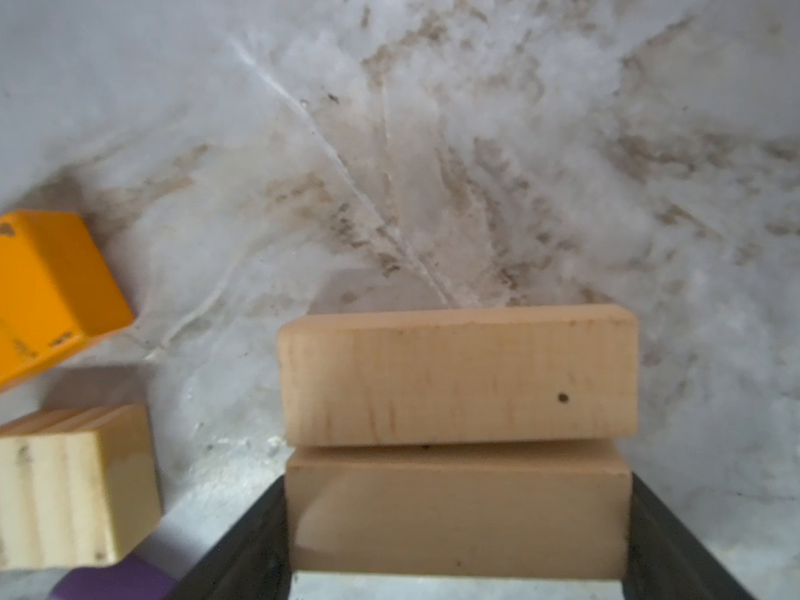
### Should someone behind the camera, looking the same way, grab the purple cube seen at (96, 595) with their left or right hand if they want to reach across their body?
right

### If pixels are streamed from the bottom row upward, does the yellow-orange block seen at (15, 299) arrive after the purple cube seen at (96, 595)?
yes

### To find the yellow-orange block seen at (15, 299) in a copy of this photo rotated 180 degrees, should you look on the left or right?
right

